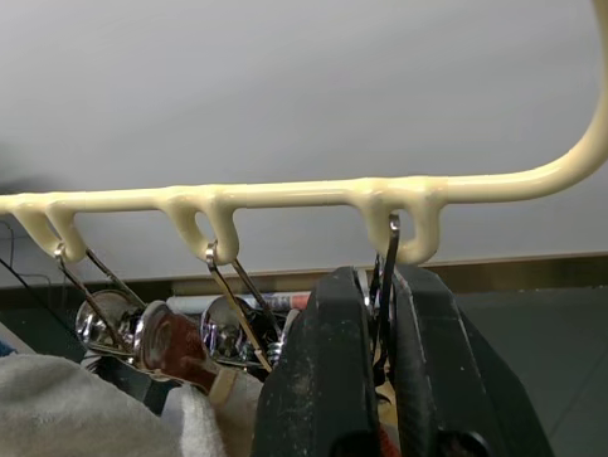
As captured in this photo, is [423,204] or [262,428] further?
[423,204]

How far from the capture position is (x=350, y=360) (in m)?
0.068

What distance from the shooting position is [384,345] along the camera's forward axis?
0.088 meters

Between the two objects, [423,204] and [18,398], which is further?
[18,398]

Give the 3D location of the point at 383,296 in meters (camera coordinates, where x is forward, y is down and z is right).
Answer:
(0.093, 0.013, 0.015)

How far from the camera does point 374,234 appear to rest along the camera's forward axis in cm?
10.9

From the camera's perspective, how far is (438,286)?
0.277 ft

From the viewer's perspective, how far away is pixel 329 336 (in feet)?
0.240

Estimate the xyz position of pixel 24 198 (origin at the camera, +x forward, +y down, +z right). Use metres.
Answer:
(0.138, -0.008, -0.077)

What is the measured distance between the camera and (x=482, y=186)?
104 mm

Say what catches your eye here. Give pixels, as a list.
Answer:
- hanger clip (387, 258)

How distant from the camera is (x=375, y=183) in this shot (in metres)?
0.110

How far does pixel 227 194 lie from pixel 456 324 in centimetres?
6.7

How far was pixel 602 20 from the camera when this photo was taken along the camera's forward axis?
7.1cm

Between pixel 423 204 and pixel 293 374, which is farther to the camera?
pixel 423 204

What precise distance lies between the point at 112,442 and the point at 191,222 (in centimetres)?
12.3

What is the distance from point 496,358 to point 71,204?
4.52 inches

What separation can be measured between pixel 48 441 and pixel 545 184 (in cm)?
19.7
